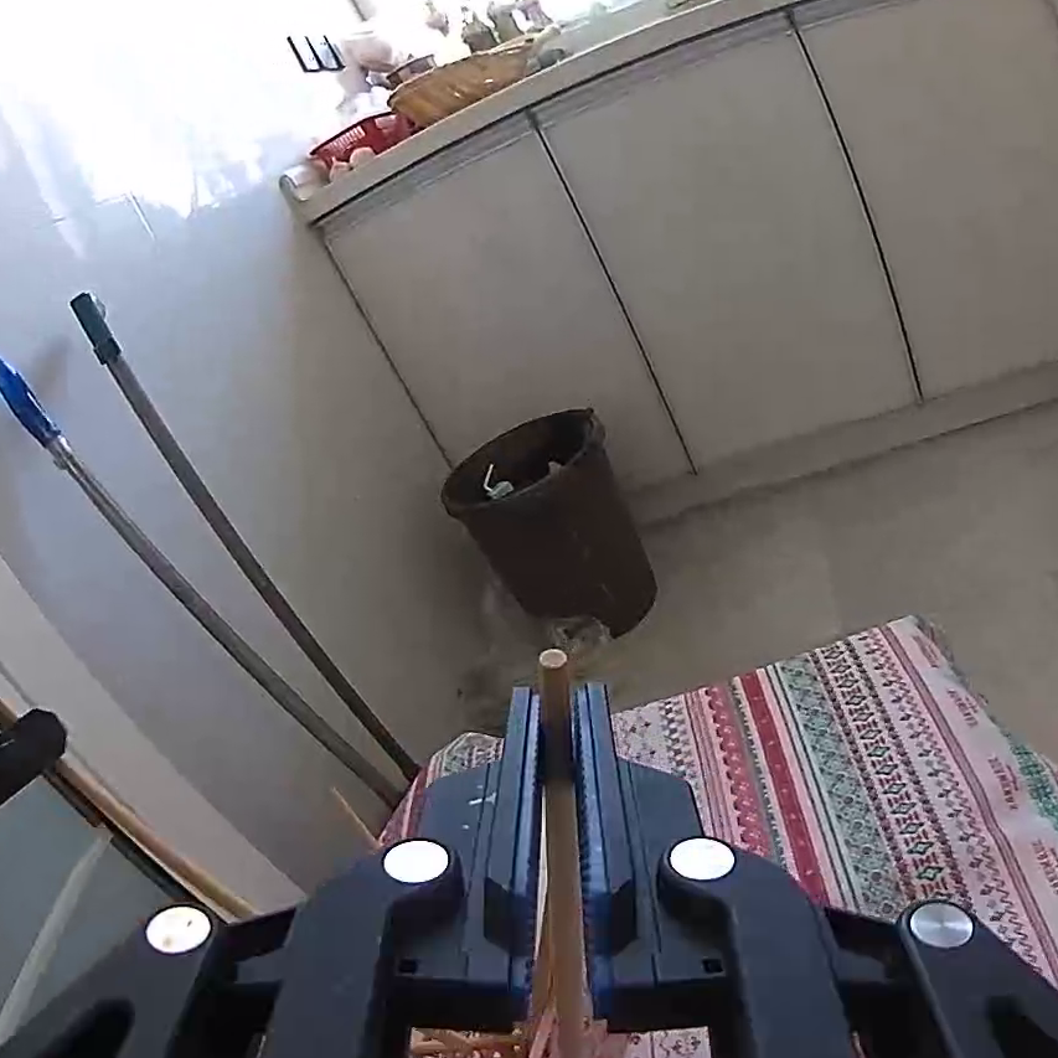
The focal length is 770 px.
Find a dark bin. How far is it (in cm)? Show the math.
Position in the image: (561, 537)
Edge pixels: (487, 557), (626, 509)
Size in pixels = √((626 − 487)² + (557 − 509)²) = 147 px
True size ≈ 21.4 cm
Distance = focal length × true size ÷ size in pixels = 770 × 21.4 ÷ 147 = 112.1 cm
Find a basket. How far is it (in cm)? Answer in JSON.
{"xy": [471, 78], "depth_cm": 106.8}
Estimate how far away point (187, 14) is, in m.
0.93
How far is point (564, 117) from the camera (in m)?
0.99
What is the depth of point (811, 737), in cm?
51.0
